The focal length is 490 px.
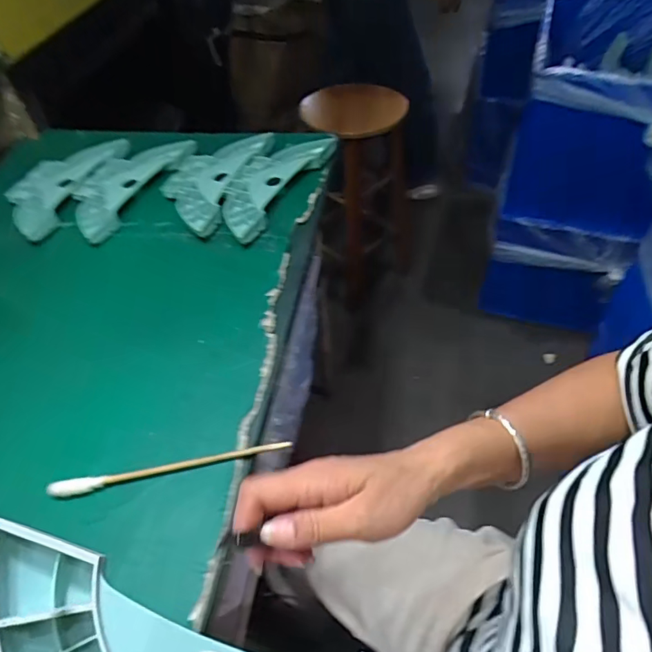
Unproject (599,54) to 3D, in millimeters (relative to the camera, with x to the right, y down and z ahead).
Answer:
(712, -705, 1283)

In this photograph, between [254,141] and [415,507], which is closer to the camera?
[415,507]

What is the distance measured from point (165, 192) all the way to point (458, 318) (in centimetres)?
101.7

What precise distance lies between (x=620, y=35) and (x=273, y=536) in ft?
5.01

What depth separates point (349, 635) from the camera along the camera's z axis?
0.63m

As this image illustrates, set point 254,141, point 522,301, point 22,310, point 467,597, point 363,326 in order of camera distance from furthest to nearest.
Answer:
point 363,326 → point 522,301 → point 254,141 → point 22,310 → point 467,597

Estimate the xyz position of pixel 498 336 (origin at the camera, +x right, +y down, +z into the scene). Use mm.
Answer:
(523, 30, 1498)

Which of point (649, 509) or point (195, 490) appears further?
point (195, 490)

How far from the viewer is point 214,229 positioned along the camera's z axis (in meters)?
0.66

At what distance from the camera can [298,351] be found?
77.1cm

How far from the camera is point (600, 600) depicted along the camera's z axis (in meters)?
0.22

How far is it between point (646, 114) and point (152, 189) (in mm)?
937

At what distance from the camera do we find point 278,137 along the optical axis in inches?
30.33

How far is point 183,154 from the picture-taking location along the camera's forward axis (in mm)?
764

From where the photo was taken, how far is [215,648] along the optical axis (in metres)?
0.25

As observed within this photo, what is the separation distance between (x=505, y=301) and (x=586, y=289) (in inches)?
8.20

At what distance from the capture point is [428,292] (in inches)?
57.73

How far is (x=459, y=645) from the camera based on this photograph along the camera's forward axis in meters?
0.41

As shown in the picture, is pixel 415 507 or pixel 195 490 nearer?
pixel 415 507

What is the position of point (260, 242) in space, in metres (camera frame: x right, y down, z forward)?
(-0.086, -0.111, 0.650)

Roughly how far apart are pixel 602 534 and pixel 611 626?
0.04 metres

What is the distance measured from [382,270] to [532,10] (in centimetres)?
80.5

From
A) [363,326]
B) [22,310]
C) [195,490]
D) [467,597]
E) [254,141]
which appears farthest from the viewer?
[363,326]
